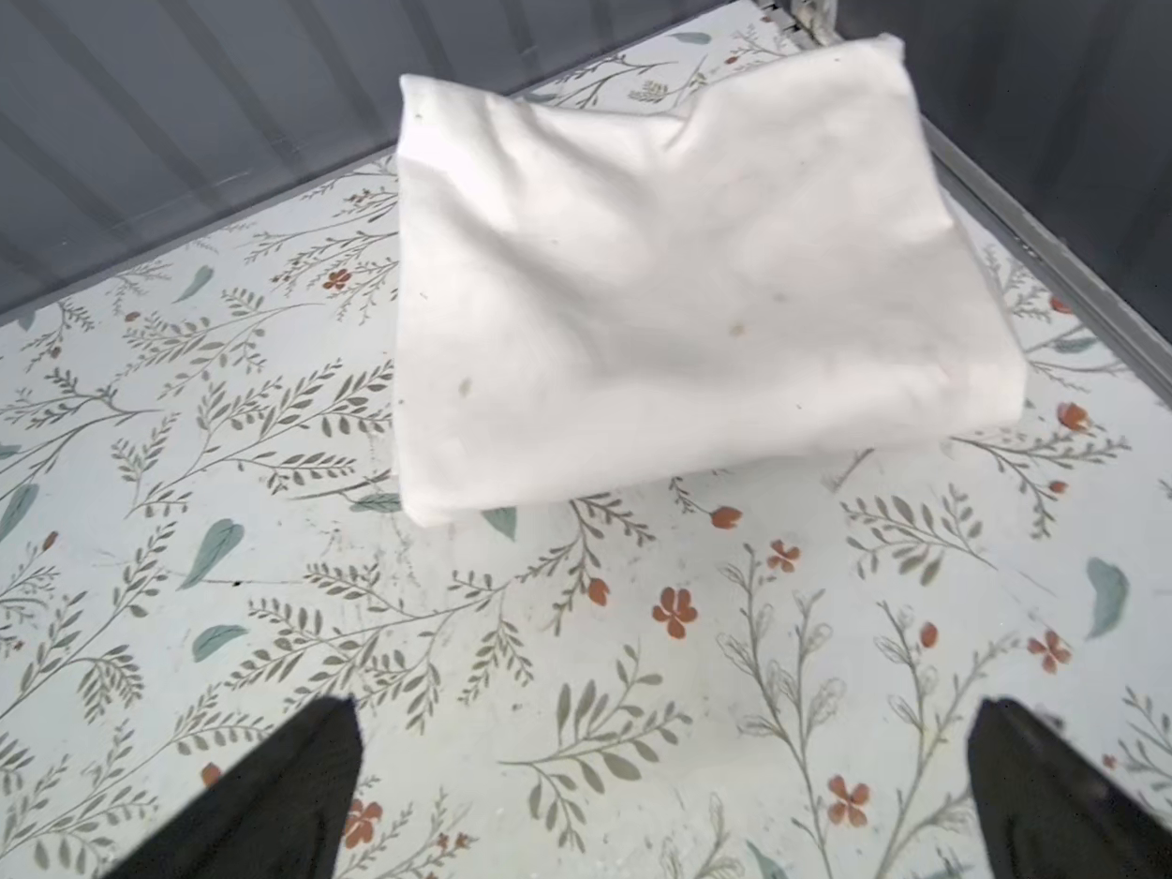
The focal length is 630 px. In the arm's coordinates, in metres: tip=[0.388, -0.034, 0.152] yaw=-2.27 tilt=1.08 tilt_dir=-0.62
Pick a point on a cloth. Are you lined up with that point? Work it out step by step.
Cloth: pixel (689, 294)
Going straight down, the gripper lands at: (721, 788)
Gap right in the image ≈ -0.002 m
Gap up in the image ≈ 0.177 m
Image right, in the arm's axes = (cos(yaw), sin(yaw)) = (cos(-2.27), sin(-2.27)) = (-0.644, -0.765)
Image up, in the arm's axes = (-sin(yaw), cos(yaw)) = (0.765, -0.644)
Move = gap right · image right + gap up · image up = -0.002 · (-0.644, -0.765) + 0.177 · (0.765, -0.644) = (0.137, -0.112) m
Goal = tip + move = (0.388, -0.034) + (0.137, -0.112) = (0.525, -0.146) m
Distance to move = √(0.137² + (-0.112)²) = 0.177 m
Lined up (within 0.02 m)? 0.177 ≥ 0.02, so no
